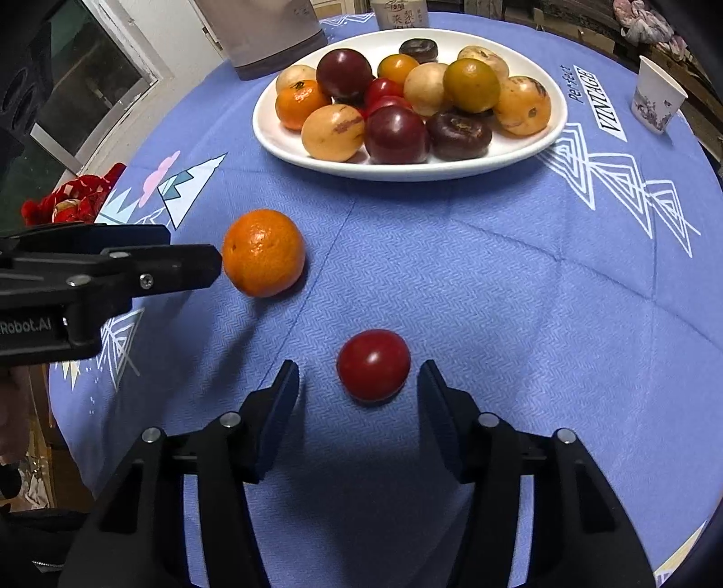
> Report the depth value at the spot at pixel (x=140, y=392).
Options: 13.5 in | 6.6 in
6.6 in
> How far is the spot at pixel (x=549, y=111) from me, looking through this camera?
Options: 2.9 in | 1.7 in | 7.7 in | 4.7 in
4.7 in
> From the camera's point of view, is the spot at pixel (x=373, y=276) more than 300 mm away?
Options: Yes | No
No
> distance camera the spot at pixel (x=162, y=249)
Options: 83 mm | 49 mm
83 mm
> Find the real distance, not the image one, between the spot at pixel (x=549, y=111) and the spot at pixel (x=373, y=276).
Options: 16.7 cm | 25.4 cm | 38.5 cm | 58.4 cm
16.7 cm
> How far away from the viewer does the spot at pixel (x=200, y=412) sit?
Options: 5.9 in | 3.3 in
5.9 in
